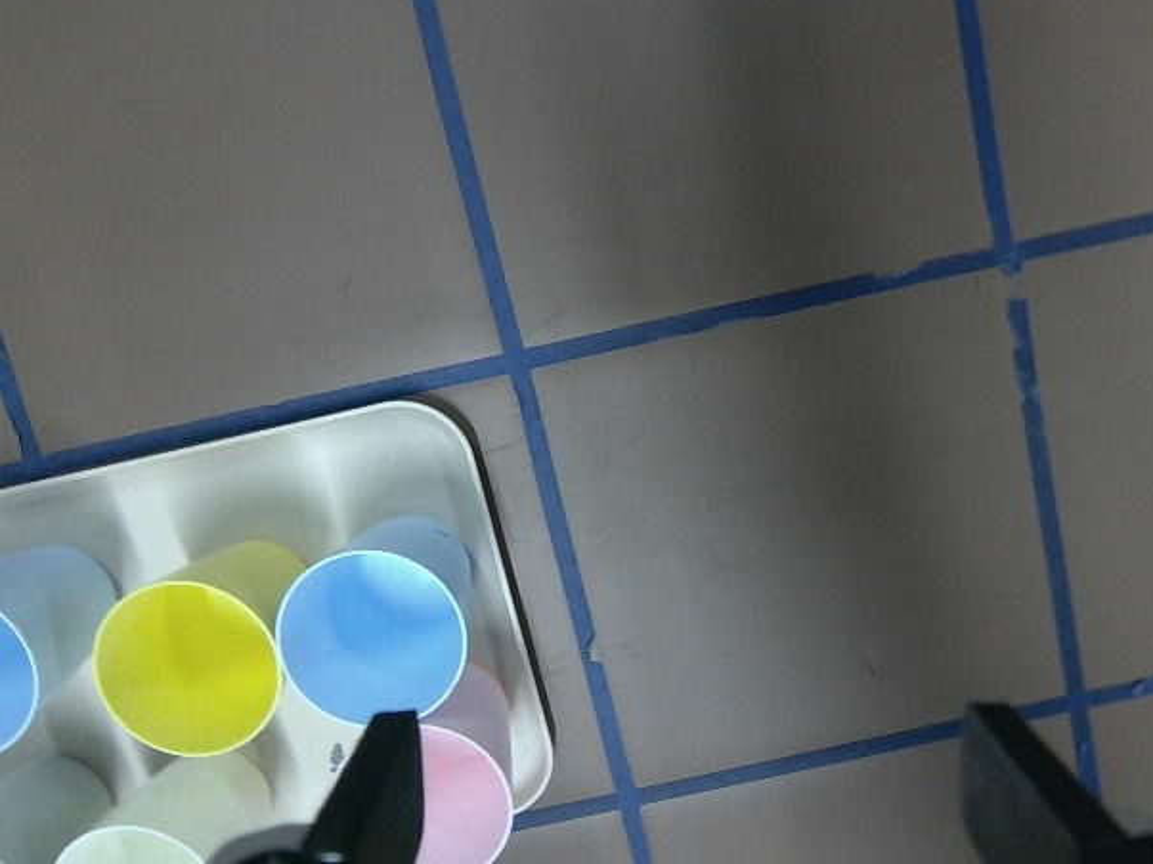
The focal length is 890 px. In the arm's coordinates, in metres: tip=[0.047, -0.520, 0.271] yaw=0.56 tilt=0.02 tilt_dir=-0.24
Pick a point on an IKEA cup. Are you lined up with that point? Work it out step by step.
IKEA cup: pixel (184, 652)
Going straight down, the gripper lands at: (636, 451)
Gap right in the picture ≈ -0.199 m
Gap up in the picture ≈ -0.070 m
Picture right, in the arm's axes = (cos(yaw), sin(yaw)) = (cos(0.56), sin(0.56)) = (0.847, 0.531)
Picture up, in the arm's axes = (-sin(yaw), cos(yaw)) = (-0.531, 0.847)
Move = gap right · picture right + gap up · picture up = -0.199 · (0.847, 0.531) + (-0.070) · (-0.531, 0.847) = (-0.131, -0.165) m
New position = tip + move = (0.047, -0.520) + (-0.131, -0.165) = (-0.084, -0.685) m
Distance to move = √((-0.131)² + (-0.165)²) = 0.211 m
Lined up (within 0.02 m)? 0.211 ≥ 0.02, so no
